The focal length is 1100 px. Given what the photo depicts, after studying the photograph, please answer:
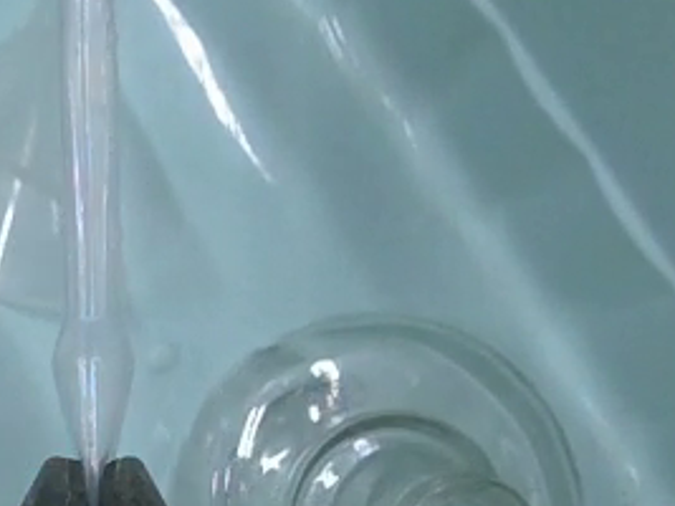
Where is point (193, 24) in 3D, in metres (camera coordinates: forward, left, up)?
(0.259, 0.034, 0.053)

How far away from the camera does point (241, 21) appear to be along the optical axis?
0.262 meters

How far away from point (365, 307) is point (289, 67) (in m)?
0.059

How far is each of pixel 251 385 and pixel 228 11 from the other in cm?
8.8

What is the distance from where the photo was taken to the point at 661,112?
0.241 m

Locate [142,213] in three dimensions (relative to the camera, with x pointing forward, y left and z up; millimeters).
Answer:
(250, 45, 9)

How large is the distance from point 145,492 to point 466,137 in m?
0.163

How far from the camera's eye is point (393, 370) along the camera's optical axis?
0.827ft

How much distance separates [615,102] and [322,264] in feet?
0.229

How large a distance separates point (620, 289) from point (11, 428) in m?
0.141

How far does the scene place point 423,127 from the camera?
26.8 centimetres

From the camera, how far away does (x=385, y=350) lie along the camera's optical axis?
0.253m

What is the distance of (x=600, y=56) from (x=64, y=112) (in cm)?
11.6

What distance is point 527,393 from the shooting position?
0.853 feet

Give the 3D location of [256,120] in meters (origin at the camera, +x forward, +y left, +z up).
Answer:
(0.259, 0.020, 0.031)

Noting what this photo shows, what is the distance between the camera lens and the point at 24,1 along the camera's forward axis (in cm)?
25.0

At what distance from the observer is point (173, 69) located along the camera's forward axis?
0.842ft

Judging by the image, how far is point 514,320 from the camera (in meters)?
0.266
